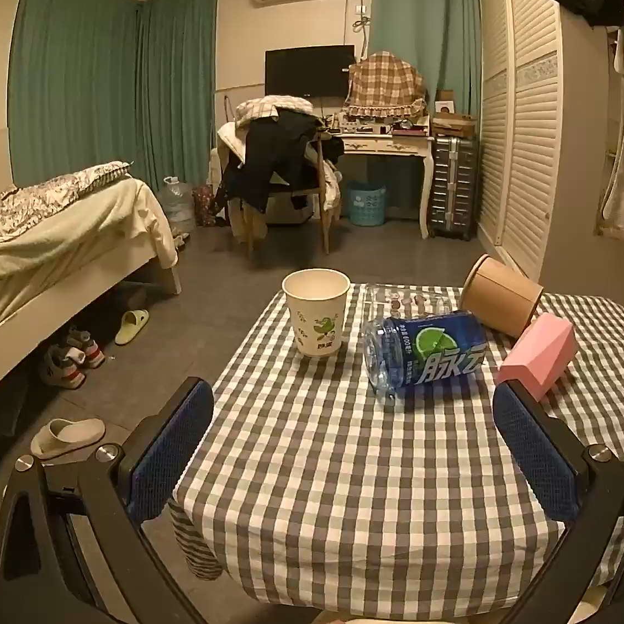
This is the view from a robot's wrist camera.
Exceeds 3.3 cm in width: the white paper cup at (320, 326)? yes
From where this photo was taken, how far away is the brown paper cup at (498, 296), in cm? 36.6 cm
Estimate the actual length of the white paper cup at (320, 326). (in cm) 9.7 cm
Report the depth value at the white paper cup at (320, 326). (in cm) 34.2 cm
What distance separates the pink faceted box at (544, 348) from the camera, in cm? 28.0 cm
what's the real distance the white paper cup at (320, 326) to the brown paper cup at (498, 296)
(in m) 0.203 m
